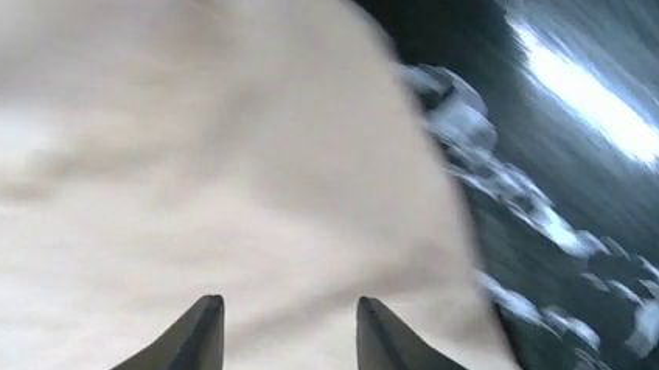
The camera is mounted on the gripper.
the tan cloth at (x=94, y=98) left or right of hand ... Left.
fingertip approach distance the tan cloth at (x=94, y=98) ... 101mm.
